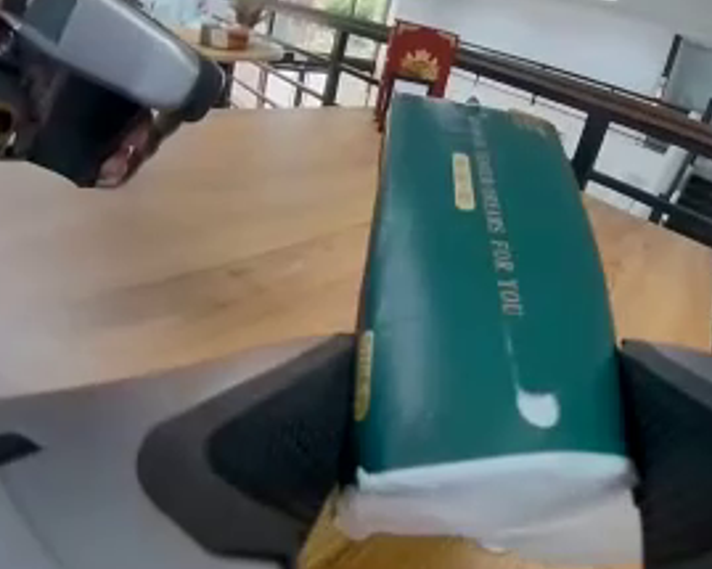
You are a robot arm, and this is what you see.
[INFO] depth of pixel (x=602, y=228): 0.69 m
[INFO] 3D distance between pixel (x=636, y=175) and pixel (x=586, y=25): 3.26 m
[INFO] estimated 3D distance, pixel (x=528, y=48) to pixel (x=400, y=11): 2.78 m
